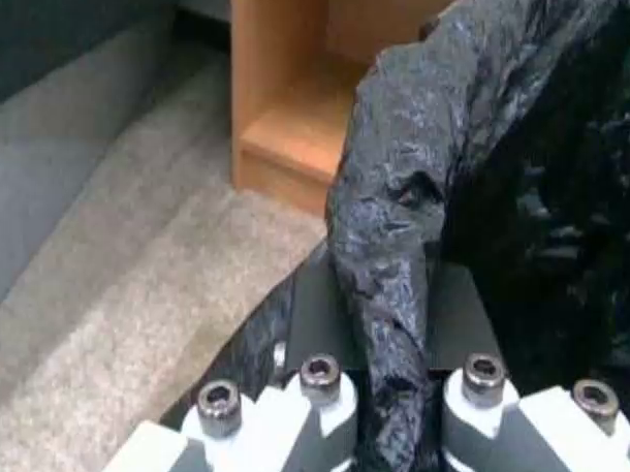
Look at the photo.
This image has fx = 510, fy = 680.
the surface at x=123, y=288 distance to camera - 605 millimetres
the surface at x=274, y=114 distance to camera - 758 millimetres
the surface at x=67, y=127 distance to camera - 642 millimetres
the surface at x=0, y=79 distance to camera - 458 millimetres
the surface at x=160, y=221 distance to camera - 688 millimetres
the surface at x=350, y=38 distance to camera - 892 millimetres
